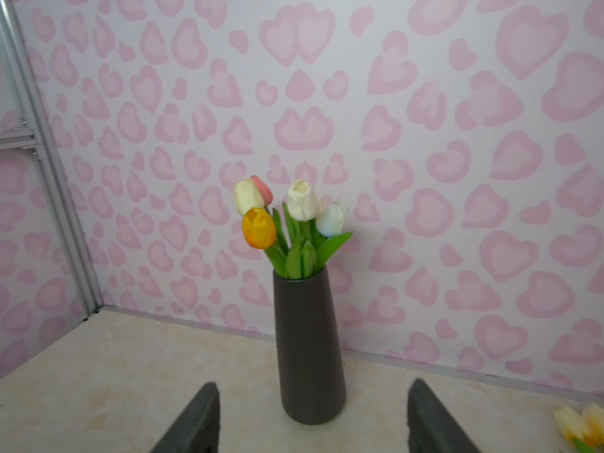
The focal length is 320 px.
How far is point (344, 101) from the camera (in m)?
0.484
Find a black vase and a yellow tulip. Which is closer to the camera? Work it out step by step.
Black vase: pixel (313, 390), depth: about 43.6 cm
Yellow tulip: pixel (258, 225), depth: about 32.5 cm
Compare the depths: 32.5 < 43.6
Closer to the camera: yellow tulip
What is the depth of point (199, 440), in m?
0.076
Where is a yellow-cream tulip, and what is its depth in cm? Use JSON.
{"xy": [573, 426], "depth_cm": 38.9}
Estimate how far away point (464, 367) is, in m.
0.542
